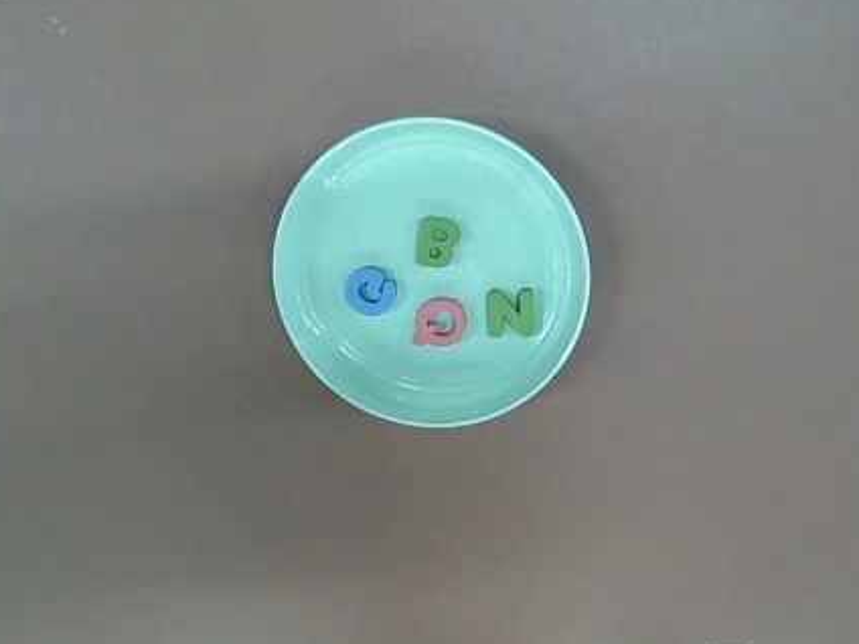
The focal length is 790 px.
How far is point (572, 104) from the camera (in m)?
0.48
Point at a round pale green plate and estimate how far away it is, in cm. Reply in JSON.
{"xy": [357, 209], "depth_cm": 49.7}
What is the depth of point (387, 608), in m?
0.61
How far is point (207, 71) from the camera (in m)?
0.47
